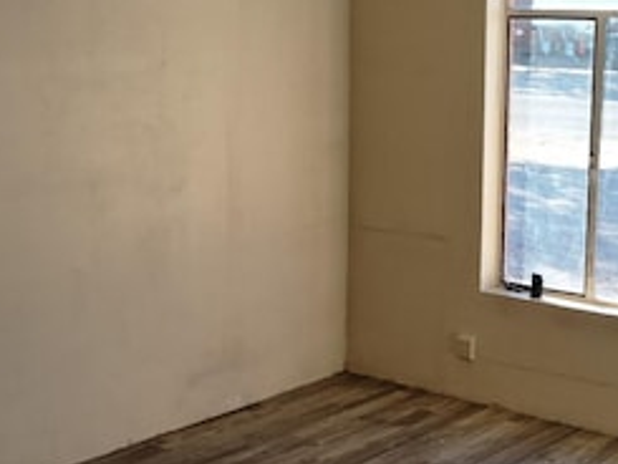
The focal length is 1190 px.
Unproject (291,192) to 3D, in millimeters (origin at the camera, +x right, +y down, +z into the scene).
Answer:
(-73, -171, 5209)

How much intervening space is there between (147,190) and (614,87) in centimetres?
187

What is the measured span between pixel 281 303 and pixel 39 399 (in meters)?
1.24

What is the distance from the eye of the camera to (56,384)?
4.42 meters

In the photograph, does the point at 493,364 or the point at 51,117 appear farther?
the point at 493,364

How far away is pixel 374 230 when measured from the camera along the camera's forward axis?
213 inches

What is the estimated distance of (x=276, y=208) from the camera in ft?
16.9

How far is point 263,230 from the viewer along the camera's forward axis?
5113mm

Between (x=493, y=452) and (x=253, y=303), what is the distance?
123 centimetres

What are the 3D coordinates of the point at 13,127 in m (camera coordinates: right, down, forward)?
(-0.99, -0.36, 4.16)

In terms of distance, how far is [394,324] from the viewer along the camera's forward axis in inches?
212

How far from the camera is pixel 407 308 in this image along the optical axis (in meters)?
5.33

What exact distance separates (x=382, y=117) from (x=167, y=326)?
1.35 metres

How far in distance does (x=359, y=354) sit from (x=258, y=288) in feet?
2.31

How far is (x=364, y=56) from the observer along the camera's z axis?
5.30 m

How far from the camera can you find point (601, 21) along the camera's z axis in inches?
181

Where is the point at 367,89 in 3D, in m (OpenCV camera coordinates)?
(0.26, -0.64, 5.31)

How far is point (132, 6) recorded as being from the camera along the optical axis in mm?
4470

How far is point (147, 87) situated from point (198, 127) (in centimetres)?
29
